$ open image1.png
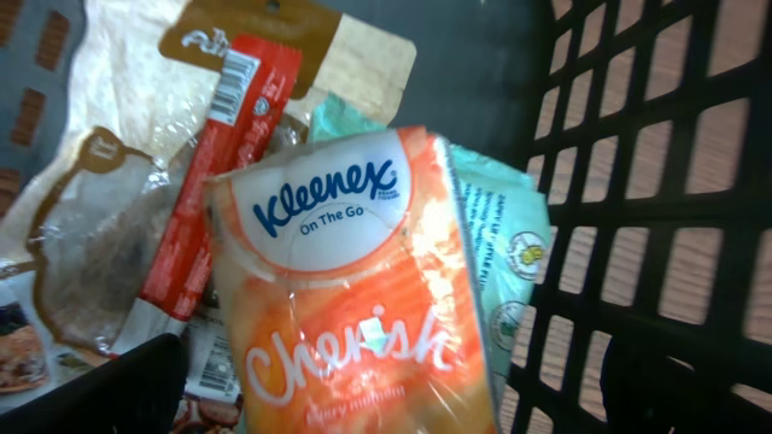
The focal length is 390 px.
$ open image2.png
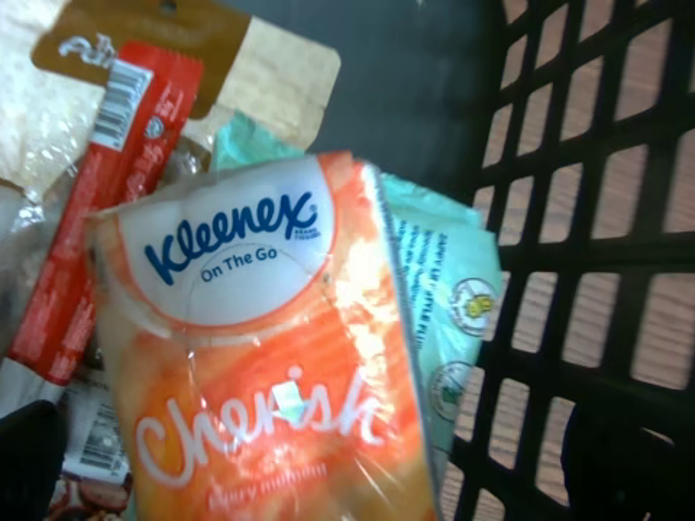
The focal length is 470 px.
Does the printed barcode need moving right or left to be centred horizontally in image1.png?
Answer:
right
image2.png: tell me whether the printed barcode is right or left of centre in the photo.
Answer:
left
